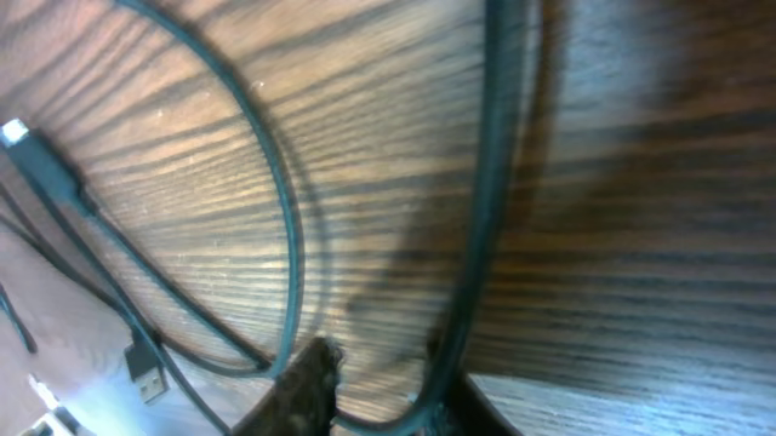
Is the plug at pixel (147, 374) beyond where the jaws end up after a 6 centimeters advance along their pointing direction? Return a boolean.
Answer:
true
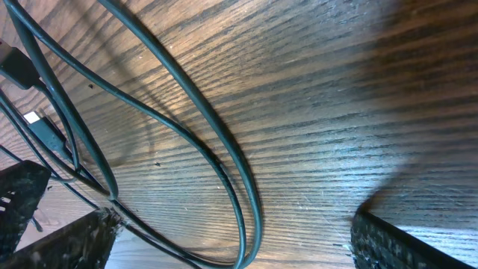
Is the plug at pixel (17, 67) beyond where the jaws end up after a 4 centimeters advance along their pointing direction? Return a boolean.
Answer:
true
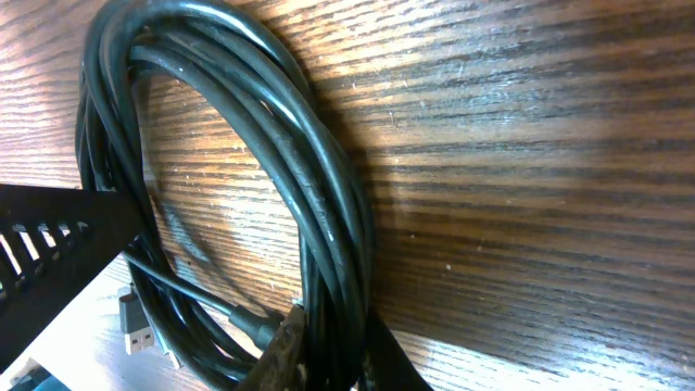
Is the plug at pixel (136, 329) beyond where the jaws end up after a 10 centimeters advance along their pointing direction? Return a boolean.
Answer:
false
